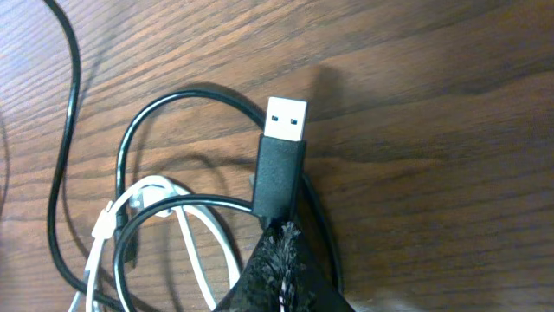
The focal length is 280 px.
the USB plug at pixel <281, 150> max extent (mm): 39
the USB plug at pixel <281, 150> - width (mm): 14
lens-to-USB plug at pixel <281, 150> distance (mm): 88
